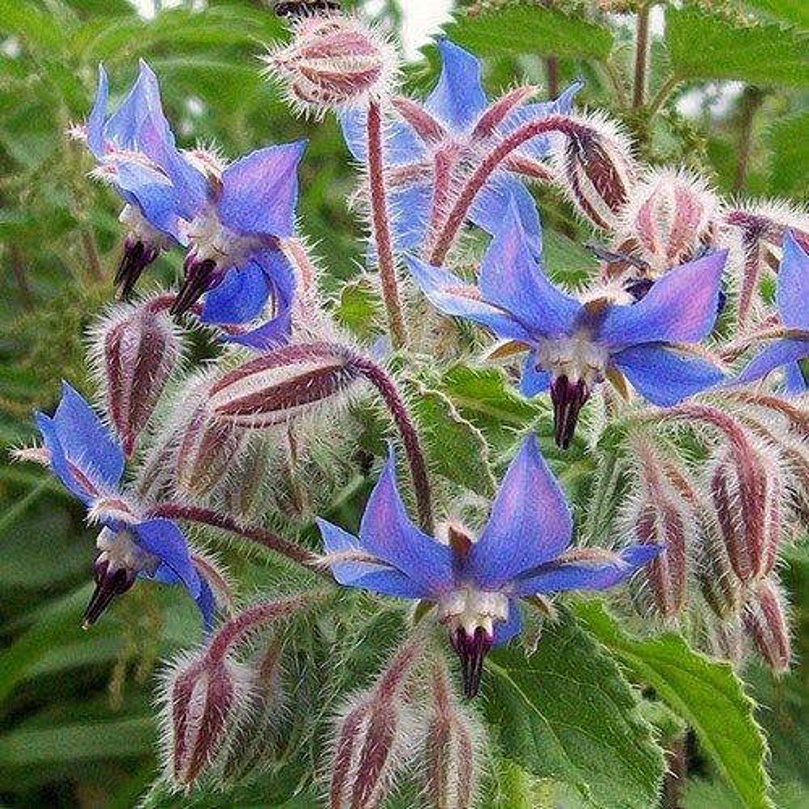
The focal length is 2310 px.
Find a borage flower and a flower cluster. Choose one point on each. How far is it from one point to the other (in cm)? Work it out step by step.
Borage flower: pixel (476, 563), depth ~ 18.0 cm
Flower cluster: pixel (350, 392), depth ~ 19.2 cm
Gap in the image plane ~ 1.7 cm
Depth gap = 19.2 - 18.0 = 1.2 cm
Distance = sqrt(gap in the image plane**2 + depth gap**2) = sqrt(1.7**2 + 1.2**2) = 2.1 cm
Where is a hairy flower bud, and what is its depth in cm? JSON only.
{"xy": [662, 525], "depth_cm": 19.1}
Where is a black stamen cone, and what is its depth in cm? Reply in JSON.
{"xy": [567, 408], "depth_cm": 18.3}
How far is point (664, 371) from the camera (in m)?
0.184
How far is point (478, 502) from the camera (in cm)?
19.3
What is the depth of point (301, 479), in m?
0.201
